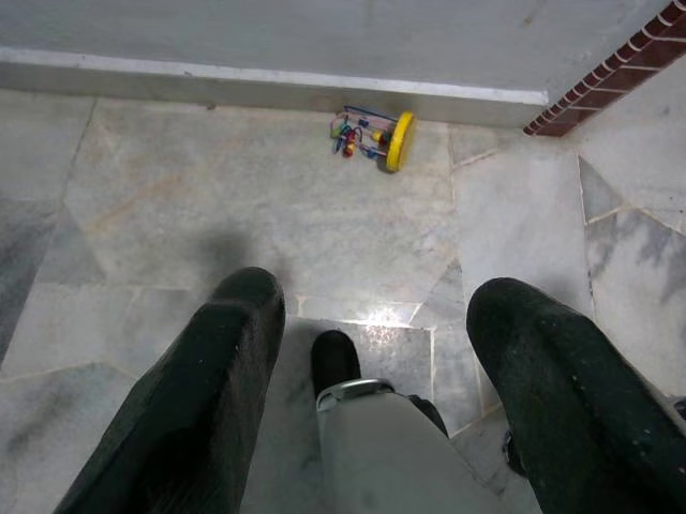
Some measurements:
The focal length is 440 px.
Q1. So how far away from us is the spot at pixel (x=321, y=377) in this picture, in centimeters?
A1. 62.9 centimeters

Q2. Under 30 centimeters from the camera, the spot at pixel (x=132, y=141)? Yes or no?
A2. No

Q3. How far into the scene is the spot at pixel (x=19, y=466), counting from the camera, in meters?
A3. 0.611 meters

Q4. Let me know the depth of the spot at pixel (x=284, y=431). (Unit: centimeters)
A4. 64.1 centimeters

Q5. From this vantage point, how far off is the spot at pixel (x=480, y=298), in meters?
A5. 0.100 meters

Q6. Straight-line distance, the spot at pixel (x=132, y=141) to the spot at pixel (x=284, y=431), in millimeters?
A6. 503 millimeters

